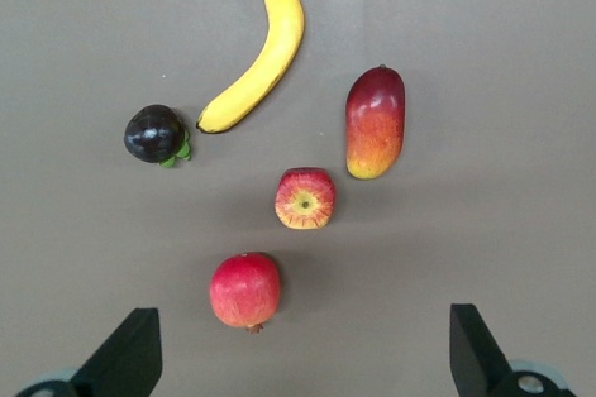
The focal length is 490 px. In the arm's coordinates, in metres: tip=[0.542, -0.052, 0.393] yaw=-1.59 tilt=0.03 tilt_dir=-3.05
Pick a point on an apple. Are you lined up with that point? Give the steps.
Apple: at (305, 192)
Where the gripper would land: (329, 145)
Gap right in the image ≈ -0.024 m
Gap up in the image ≈ -0.040 m
Image right, in the arm's axes = (cos(yaw), sin(yaw)) = (cos(-1.59), sin(-1.59)) = (-0.019, -1.000)
Image up, in the arm's axes = (-sin(yaw), cos(yaw)) = (1.000, -0.019)
Move = gap right × image right + gap up × image up = -0.024 × (-0.019, -1.000) + (-0.040) × (1.000, -0.019) = (-0.040, 0.025) m
Target = tip + move = (0.542, -0.052) + (-0.040, 0.025) = (0.502, -0.027) m
Distance to move = √((-0.040)² + 0.025²) = 0.047 m
Lined up (within 0.02 m)? 0.047 ≥ 0.02, so no
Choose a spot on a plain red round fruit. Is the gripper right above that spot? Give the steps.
Plain red round fruit: at (243, 287)
Where the gripper would land: (329, 145)
Gap right in the image ≈ -0.092 m
Gap up in the image ≈ -0.140 m
Image right, in the arm's axes = (cos(yaw), sin(yaw)) = (cos(-1.59), sin(-1.59)) = (-0.019, -1.000)
Image up, in the arm's axes = (-sin(yaw), cos(yaw)) = (1.000, -0.019)
Move = gap right × image right + gap up × image up = -0.092 × (-0.019, -1.000) + (-0.140) × (1.000, -0.019) = (-0.138, 0.095) m
Target = tip + move = (0.542, -0.052) + (-0.138, 0.095) = (0.404, 0.043) m
Distance to move = √((-0.138)² + 0.095²) = 0.168 m
Lined up (within 0.02 m)? 0.168 ≥ 0.02, so no
